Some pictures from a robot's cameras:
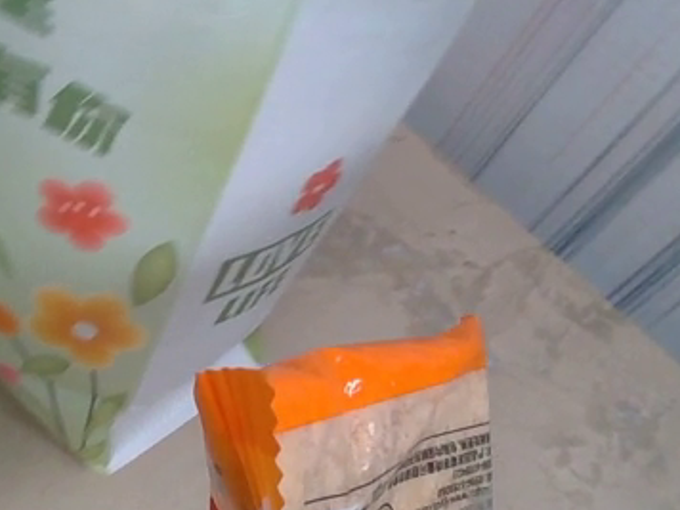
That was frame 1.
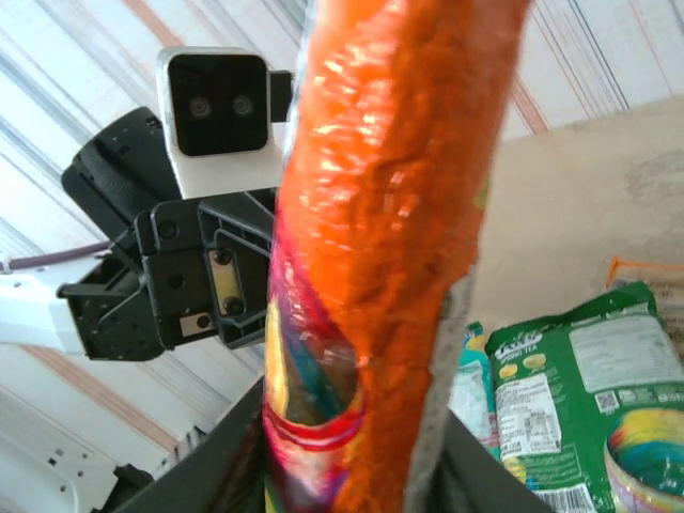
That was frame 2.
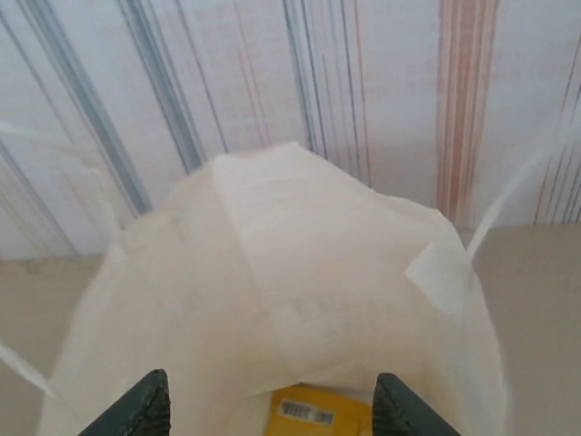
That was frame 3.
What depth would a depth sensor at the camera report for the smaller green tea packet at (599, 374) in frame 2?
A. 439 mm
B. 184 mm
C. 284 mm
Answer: C. 284 mm
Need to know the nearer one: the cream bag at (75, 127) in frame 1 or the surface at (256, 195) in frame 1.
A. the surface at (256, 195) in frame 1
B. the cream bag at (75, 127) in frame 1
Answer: B. the cream bag at (75, 127) in frame 1
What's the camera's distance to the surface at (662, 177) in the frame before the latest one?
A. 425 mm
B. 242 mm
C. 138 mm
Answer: A. 425 mm
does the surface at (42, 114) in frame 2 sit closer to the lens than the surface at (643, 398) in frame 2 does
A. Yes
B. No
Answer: B. No
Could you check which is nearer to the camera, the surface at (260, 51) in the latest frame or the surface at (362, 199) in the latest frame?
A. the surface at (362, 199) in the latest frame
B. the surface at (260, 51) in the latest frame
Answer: A. the surface at (362, 199) in the latest frame
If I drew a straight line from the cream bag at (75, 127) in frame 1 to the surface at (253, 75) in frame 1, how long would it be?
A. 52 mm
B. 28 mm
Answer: A. 52 mm
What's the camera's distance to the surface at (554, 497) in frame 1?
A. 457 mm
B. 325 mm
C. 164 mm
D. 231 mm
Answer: A. 457 mm
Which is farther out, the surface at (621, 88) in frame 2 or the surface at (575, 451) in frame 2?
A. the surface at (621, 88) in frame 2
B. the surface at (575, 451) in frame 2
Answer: A. the surface at (621, 88) in frame 2
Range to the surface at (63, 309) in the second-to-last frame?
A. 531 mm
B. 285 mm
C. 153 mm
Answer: B. 285 mm
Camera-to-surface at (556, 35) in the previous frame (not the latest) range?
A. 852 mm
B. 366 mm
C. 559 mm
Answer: C. 559 mm
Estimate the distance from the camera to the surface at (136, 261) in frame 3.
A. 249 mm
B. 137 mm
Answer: A. 249 mm
